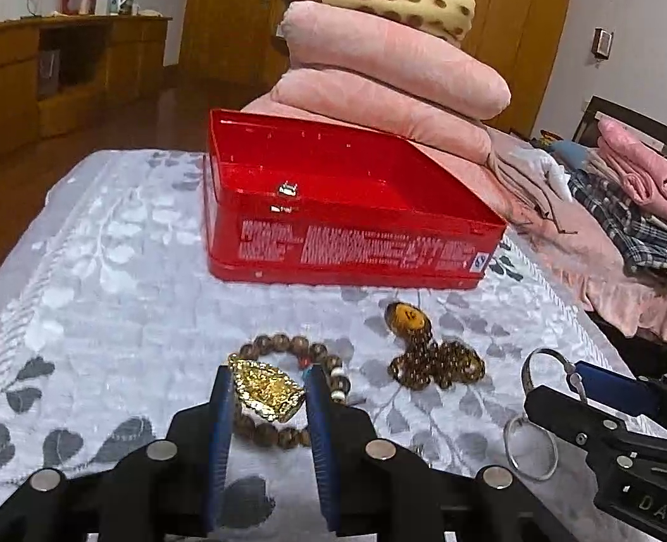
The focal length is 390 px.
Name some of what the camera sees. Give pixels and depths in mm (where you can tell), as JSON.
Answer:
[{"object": "open red tin box", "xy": [352, 213], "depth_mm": 260}, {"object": "gold pendant", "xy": [268, 390]}, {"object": "wooden cabinet", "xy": [4, 86], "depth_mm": 1017}]

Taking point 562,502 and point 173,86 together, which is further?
point 173,86

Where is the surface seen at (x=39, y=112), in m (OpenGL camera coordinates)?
(-1.306, 0.751, -1.292)

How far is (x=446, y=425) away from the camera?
21.3 cm

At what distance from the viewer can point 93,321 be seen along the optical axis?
0.640 feet

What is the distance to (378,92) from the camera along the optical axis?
0.952m

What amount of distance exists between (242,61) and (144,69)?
4.887 ft

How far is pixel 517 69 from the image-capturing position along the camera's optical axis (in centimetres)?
291.5

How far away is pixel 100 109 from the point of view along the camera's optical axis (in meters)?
1.724

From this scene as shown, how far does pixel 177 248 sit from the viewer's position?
0.279 m

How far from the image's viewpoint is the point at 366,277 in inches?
11.77

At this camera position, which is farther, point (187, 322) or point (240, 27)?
point (240, 27)

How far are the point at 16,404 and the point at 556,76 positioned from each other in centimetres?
391.6

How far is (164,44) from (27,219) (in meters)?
2.008

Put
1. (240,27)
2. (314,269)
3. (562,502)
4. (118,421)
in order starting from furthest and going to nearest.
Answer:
(240,27) > (314,269) > (562,502) > (118,421)

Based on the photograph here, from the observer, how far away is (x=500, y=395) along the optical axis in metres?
0.245

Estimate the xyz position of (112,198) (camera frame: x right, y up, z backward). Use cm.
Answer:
(-19.8, 6.8, -30.9)

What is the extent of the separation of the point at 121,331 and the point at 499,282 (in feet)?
1.141
